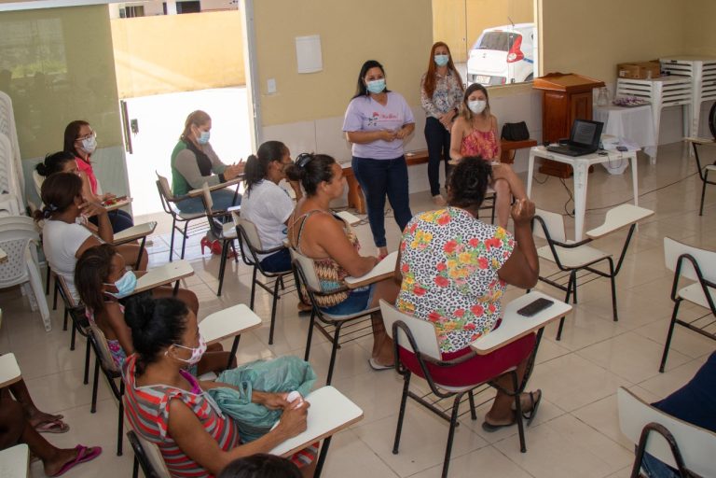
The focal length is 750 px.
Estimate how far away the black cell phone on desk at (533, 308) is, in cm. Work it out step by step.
Edges: (520, 315), (549, 299)
True size: about 14.4 cm
Size in the image = sqrt((549 - 520)^2 + (315 - 299)^2) = 33 px
Distance from the camera = focal length * true size / size in the image = 750 * 14.4 / 33 = 327.3 cm
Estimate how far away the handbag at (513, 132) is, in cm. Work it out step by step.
Edges: (500, 133), (529, 133)
True size: about 31.2 cm
Size in the image = 529 - 500 = 29 px
Distance from the camera = focal length * true size / size in the image = 750 * 31.2 / 29 = 806.9 cm
